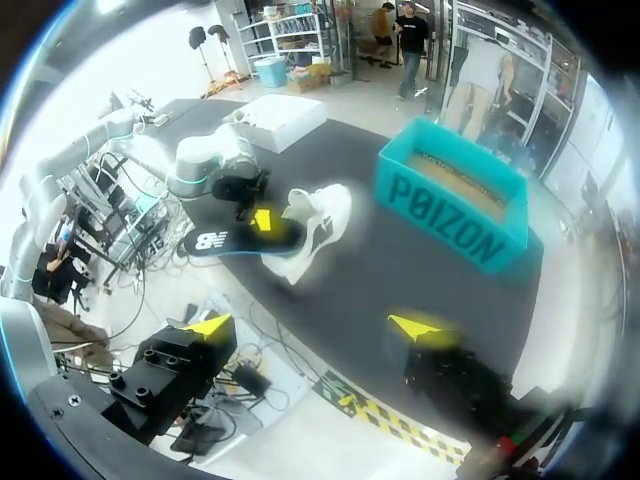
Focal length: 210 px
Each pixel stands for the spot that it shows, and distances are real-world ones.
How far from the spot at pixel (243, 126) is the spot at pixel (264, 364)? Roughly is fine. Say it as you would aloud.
One hundred thirteen centimetres
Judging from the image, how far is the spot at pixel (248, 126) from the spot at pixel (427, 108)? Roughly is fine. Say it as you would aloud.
Two hundred sixty-three centimetres
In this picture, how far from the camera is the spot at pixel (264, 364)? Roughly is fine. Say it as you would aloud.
Ninety-six centimetres
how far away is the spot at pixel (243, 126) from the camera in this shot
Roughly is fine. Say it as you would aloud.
Seventy-three centimetres
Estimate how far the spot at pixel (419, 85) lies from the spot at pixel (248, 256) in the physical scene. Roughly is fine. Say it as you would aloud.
Four hundred thirty-four centimetres
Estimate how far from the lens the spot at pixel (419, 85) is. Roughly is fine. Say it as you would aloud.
Two hundred seventy-eight centimetres
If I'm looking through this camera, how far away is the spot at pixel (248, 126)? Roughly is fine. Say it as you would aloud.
Seventy-one centimetres
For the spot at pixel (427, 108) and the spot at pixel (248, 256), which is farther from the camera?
The spot at pixel (427, 108)
